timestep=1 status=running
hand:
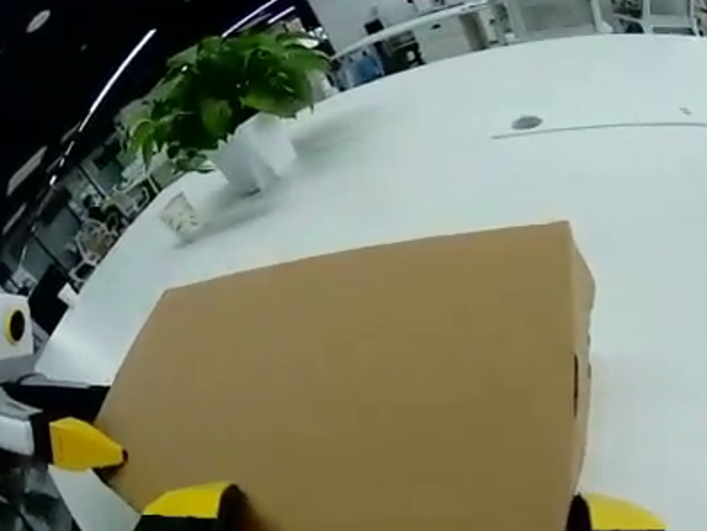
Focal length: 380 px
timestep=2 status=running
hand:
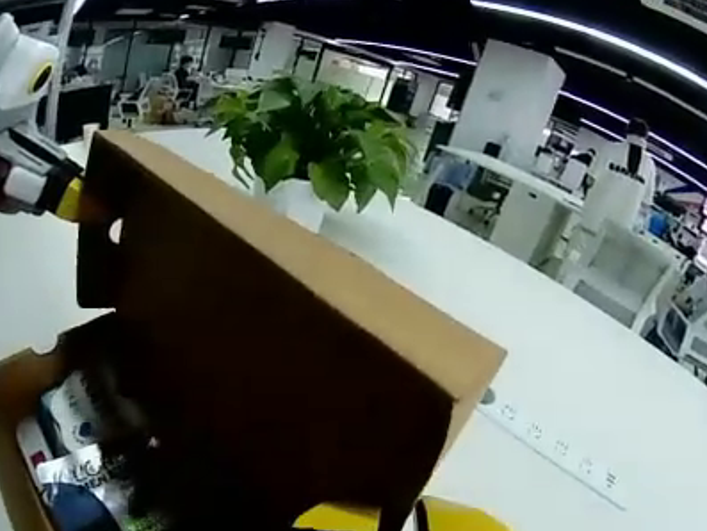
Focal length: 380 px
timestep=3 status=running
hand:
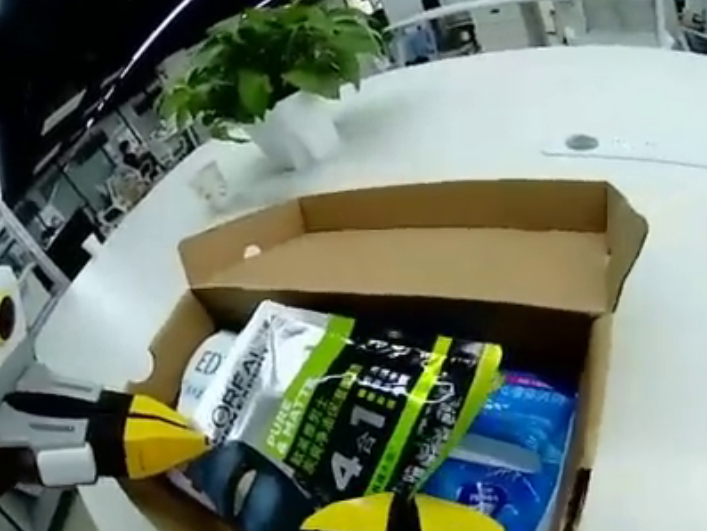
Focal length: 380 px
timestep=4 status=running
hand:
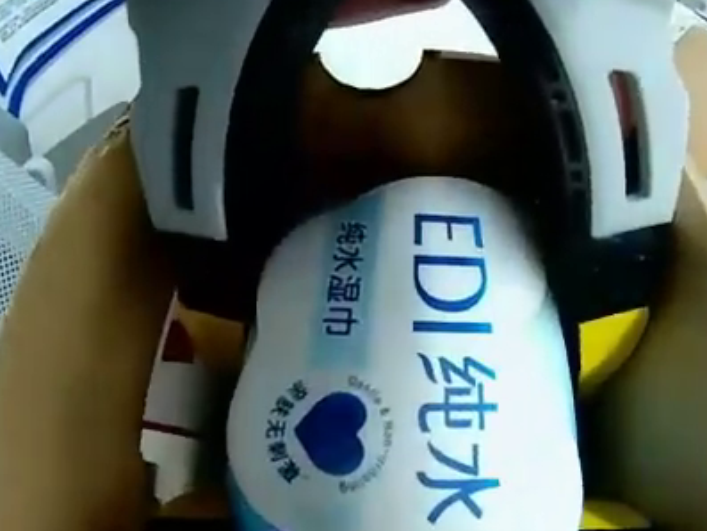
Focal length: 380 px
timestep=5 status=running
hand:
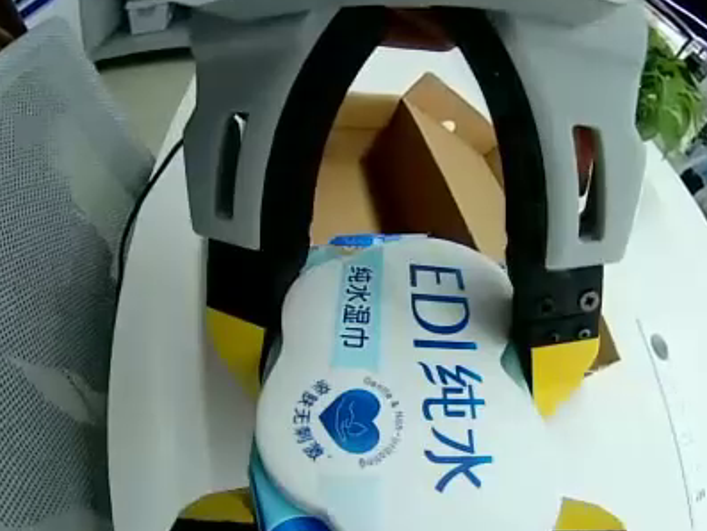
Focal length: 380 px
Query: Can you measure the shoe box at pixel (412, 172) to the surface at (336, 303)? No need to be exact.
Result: 26 cm
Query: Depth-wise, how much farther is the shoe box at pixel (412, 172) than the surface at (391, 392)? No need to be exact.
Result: 25 cm
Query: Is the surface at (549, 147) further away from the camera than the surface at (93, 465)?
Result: no
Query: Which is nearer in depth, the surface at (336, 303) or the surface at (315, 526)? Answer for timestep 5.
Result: the surface at (315, 526)
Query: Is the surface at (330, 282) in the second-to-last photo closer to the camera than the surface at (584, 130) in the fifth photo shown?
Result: no
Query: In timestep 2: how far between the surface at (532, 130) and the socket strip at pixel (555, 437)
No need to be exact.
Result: 527 cm
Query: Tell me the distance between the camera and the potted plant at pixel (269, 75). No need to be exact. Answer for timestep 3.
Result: 51 cm
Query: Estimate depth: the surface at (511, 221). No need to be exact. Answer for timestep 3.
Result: 27 cm
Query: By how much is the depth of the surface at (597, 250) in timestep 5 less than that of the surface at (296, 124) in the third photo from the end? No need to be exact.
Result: 53 cm
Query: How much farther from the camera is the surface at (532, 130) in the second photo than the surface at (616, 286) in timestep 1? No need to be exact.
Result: 444 cm
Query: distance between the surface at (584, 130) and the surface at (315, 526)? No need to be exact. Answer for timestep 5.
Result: 10 cm
